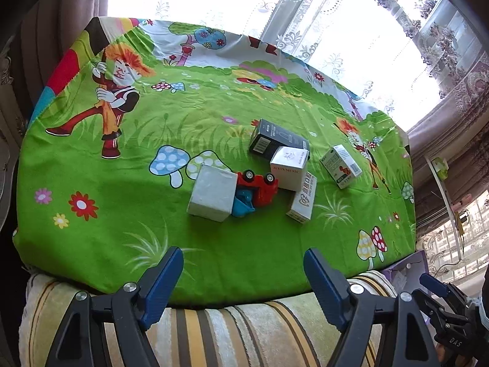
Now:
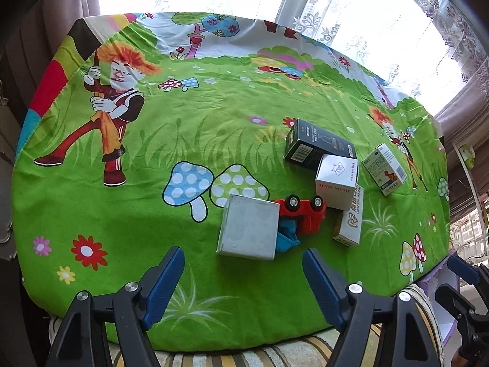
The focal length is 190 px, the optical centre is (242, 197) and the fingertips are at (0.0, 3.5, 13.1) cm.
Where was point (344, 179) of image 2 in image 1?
[293, 162]
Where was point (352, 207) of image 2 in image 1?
[304, 189]
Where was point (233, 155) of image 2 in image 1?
[207, 144]
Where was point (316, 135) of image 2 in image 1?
[275, 131]
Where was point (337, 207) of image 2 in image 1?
[291, 189]
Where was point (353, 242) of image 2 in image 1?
[304, 218]
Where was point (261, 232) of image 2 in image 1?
[222, 192]
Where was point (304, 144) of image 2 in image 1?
[263, 137]
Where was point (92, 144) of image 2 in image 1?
[95, 125]
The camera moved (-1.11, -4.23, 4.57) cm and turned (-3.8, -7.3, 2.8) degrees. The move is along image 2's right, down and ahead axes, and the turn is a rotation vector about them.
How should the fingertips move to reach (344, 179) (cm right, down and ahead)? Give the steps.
Match in image 1: (293, 162)
Lens distortion: large, but it has little effect on this depth
With the camera's turn undone = (293, 162) rotated by (3.8, 7.3, -2.8) degrees = (319, 144)
Parallax in y = 144 - 179 = -35 px
Pixels from centre = 144 - 197 = -53 px
Depth = (focal length · move down - pixels from centre · move ahead) / parallax = (190 · (-4.23) - (-53) · 4.57) / (-35) = (-803.7 - (-242.21)) / (-35) = -561.49 / (-35) = 16.0 cm
Right of the camera ≈ 9.6 cm
Down from the camera ≈ -1.8 cm
From the fingertips = (right, down, depth) - fingertips = (9.6, -1.8, 16.0) - (0.0, 3.5, 13.1) = (9.6, -5.3, 2.9) cm
If I closed now, would that point be between the fingertips? no
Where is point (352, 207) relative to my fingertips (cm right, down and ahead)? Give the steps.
Match in image 1: (304, 189)
Lens distortion: large, but it has little effect on this depth
With the camera's turn undone = (304, 189) rotated by (3.8, 7.3, -2.8) degrees = (332, 172)
Parallax in y = 172 - 207 = -35 px
Pixels from centre = 172 - 197 = -25 px
Depth = (focal length · move down - pixels from centre · move ahead) / parallax = (190 · (-4.23) - (-25) · 4.57) / (-35) = (-803.7 - (-114.25)) / (-35) = -689.45 / (-35) = 19.7 cm
Right of the camera ≈ 12.9 cm
Down from the camera ≈ 1.1 cm
From the fingertips = (right, down, depth) - fingertips = (12.9, 1.1, 19.7) - (0.0, 3.5, 13.1) = (12.9, -2.4, 6.6) cm
If I closed now, would that point be between the fingertips? no
